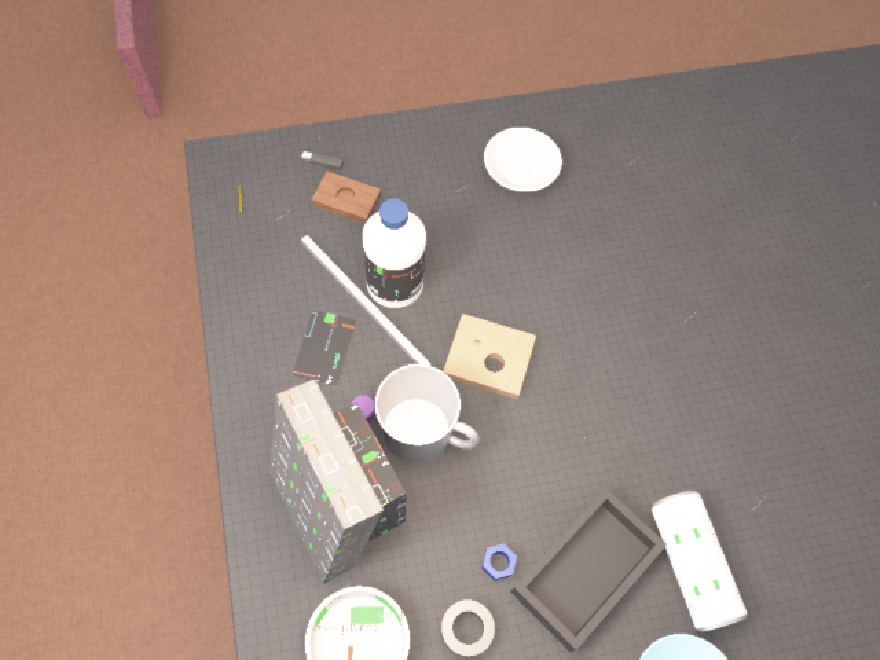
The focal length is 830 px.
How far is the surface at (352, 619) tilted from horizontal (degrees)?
0 degrees
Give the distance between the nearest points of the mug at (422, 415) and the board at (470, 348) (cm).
3 cm
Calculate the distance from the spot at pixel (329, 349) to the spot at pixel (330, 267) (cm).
10 cm
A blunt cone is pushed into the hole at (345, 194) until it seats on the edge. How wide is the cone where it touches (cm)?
2 cm
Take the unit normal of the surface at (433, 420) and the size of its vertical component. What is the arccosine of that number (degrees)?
0 degrees
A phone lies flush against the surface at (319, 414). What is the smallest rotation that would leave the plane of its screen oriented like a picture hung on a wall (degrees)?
79 degrees
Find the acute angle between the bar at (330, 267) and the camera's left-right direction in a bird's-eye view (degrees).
48 degrees
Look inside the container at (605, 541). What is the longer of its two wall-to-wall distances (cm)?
13 cm
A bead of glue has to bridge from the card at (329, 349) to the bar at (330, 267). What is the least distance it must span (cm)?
2 cm
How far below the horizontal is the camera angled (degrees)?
65 degrees
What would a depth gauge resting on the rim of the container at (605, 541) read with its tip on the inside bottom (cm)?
3 cm
